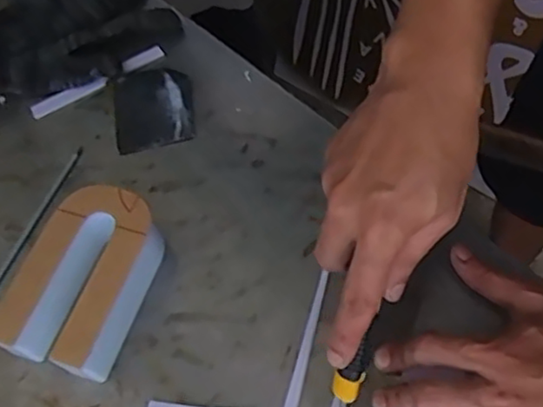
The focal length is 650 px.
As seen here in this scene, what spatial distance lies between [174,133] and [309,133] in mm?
103

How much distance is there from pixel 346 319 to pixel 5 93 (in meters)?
0.345

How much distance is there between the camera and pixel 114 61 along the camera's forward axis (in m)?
0.538

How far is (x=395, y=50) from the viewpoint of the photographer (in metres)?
0.331

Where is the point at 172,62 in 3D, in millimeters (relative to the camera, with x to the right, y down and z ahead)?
(-80, -117, 545)

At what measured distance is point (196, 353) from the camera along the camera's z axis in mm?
432

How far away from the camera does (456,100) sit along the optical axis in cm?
32.0

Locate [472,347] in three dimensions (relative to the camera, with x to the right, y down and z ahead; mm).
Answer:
(116, 84, 369)

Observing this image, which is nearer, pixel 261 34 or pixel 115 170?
pixel 115 170

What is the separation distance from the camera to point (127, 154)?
19.93 inches

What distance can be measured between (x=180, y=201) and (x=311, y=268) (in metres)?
0.109

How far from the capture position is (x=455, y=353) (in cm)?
37.0

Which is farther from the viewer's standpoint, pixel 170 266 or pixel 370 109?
pixel 170 266

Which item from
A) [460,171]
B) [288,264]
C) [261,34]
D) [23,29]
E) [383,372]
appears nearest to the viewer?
[460,171]

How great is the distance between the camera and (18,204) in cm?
49.9

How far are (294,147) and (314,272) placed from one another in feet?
0.335

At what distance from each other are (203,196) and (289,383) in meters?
0.148

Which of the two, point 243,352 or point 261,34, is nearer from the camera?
point 243,352

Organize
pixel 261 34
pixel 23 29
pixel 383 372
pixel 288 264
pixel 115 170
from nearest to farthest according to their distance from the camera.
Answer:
pixel 383 372 < pixel 288 264 < pixel 115 170 < pixel 23 29 < pixel 261 34

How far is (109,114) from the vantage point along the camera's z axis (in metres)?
0.524

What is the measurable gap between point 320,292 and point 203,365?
8.7 cm

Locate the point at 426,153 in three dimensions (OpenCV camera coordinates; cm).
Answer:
(7.9, -2.6, 32.2)

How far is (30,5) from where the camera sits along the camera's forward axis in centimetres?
55.9
